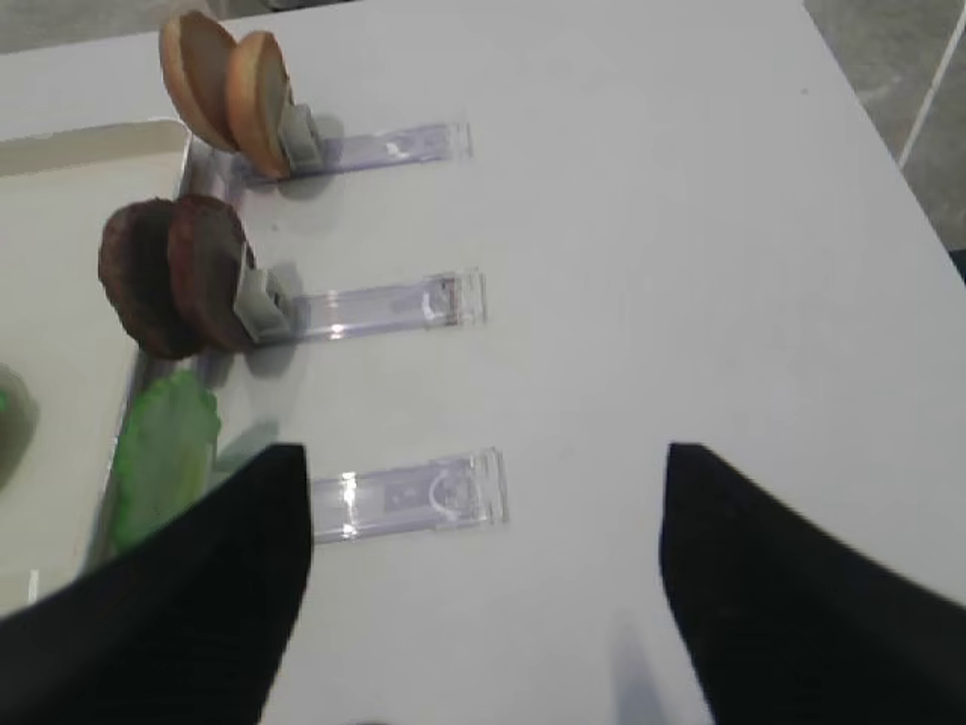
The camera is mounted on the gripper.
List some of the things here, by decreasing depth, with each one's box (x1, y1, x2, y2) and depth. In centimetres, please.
clear plastic tray: [234, 116, 472, 186], 53.6 cm
white tray: [0, 119, 190, 612], 47.1 cm
clear plastic tray: [258, 269, 486, 344], 45.2 cm
brown toy patty: [168, 195, 254, 352], 38.9 cm
brown toy patty: [98, 199, 202, 359], 38.0 cm
clear plastic tray: [311, 449, 509, 544], 37.8 cm
green toy lettuce: [112, 372, 220, 553], 31.0 cm

